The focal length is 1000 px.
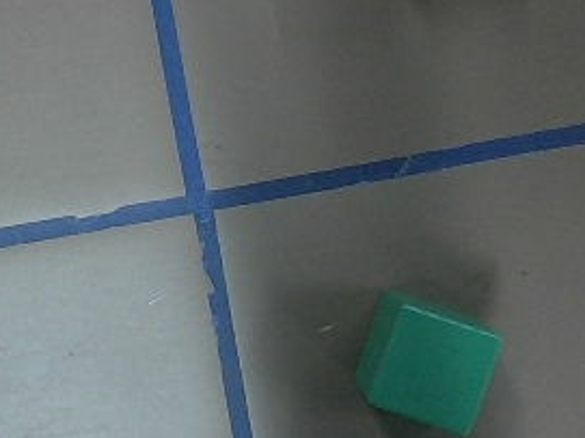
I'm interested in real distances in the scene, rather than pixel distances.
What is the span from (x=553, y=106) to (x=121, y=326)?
0.24 m

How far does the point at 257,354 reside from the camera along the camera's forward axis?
510 mm

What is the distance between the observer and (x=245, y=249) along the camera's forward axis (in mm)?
505

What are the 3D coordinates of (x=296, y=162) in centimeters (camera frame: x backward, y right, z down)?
(-50.3, 0.2, -2.8)

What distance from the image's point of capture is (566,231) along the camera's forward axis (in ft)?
1.70

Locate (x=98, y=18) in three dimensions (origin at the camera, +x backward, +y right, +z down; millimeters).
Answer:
(-488, -96, -100)

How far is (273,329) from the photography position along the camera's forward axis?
0.51m

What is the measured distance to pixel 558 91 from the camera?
51.2cm

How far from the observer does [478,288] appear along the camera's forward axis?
51.7 centimetres

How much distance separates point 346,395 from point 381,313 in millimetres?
49

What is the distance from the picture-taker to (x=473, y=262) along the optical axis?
516mm

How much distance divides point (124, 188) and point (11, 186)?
0.185ft

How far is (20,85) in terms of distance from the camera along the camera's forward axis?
0.49 metres

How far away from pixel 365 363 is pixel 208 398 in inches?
3.25

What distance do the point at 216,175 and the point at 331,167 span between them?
5.7 cm

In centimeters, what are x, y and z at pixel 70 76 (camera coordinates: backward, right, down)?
(-49.0, -11.1, -7.1)

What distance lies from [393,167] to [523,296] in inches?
3.65

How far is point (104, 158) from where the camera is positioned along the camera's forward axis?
49.5cm
